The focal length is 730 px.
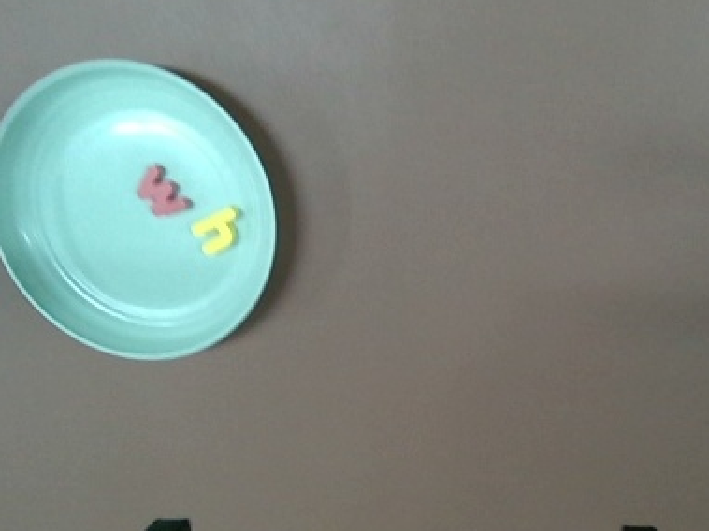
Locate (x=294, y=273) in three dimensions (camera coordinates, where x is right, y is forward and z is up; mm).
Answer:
(-40, 516, -6)

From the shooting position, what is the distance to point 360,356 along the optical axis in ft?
1.71

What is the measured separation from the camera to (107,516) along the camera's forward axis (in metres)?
0.60

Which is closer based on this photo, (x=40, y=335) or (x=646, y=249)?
(x=646, y=249)

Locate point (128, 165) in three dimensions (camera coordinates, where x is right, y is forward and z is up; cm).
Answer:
(-15.1, 51.7, 6.7)

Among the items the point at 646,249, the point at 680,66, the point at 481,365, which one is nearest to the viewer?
the point at 680,66

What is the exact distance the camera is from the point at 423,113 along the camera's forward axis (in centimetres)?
46.9

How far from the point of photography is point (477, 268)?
0.49 m

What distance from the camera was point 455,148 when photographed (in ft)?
1.54

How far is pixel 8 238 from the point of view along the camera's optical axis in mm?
530

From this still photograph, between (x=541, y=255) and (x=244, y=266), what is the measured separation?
7.96 inches

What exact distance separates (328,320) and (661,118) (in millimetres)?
261

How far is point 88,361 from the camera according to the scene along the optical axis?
569 millimetres

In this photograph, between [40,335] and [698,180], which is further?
[40,335]

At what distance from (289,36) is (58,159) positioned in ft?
0.60

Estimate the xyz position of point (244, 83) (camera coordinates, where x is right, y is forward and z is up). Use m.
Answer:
(-0.070, 0.491, 0.119)

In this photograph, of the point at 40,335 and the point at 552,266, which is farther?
the point at 40,335

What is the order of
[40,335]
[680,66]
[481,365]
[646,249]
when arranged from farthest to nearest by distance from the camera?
[40,335] → [481,365] → [646,249] → [680,66]

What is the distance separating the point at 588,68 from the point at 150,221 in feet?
1.02

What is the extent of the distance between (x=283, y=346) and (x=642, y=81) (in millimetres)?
303

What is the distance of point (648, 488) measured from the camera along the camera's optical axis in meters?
0.50

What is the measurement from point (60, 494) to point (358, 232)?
0.33 m

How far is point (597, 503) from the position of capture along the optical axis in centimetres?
51.1
